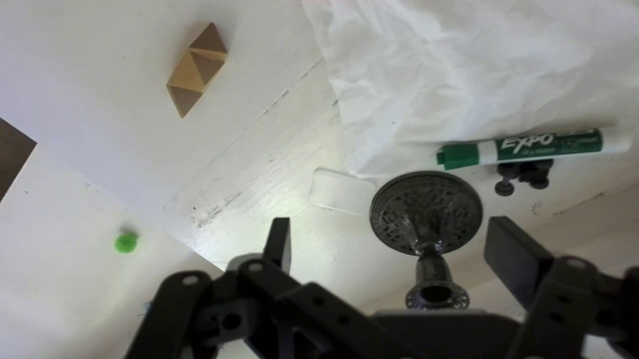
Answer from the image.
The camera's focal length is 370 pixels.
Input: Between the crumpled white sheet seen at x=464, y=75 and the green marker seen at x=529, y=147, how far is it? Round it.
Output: Roughly 7 centimetres.
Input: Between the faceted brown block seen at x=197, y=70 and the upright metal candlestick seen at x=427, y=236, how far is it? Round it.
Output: Roughly 21 centimetres.
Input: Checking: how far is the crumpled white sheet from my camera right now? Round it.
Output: Roughly 23 centimetres.
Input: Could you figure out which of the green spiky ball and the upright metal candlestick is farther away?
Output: The green spiky ball.
